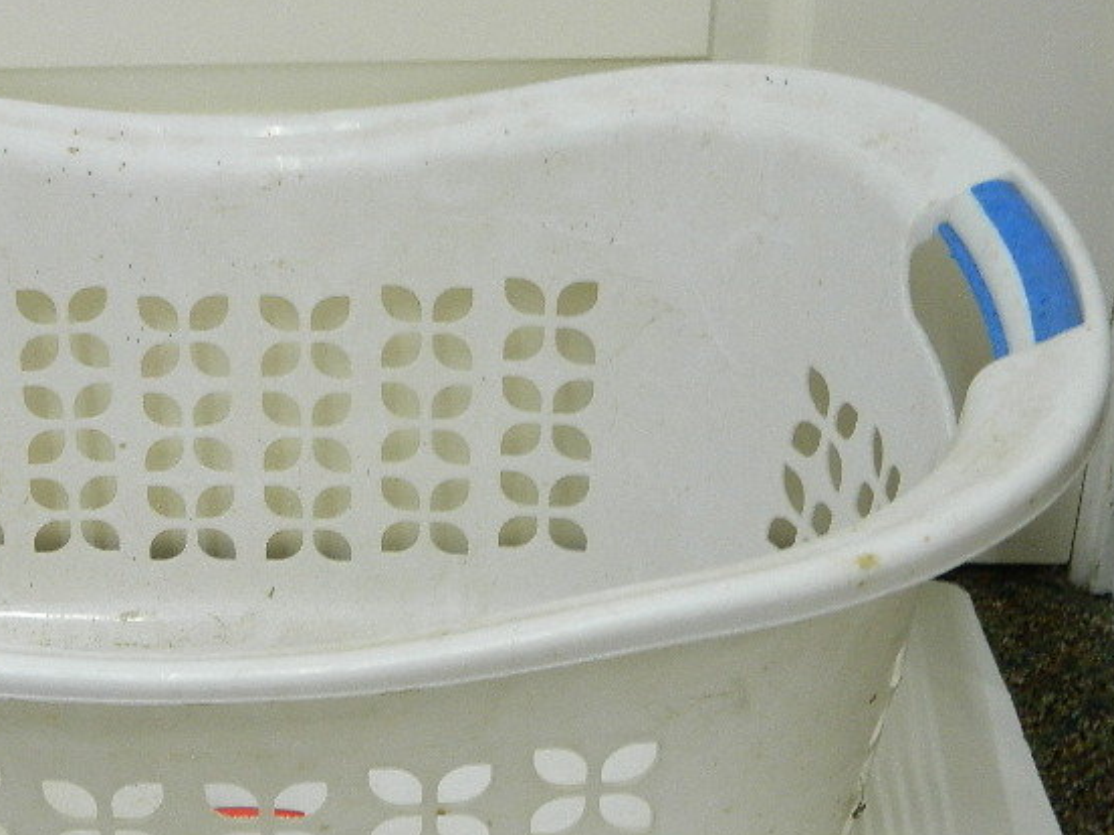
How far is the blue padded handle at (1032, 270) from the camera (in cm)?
92.1
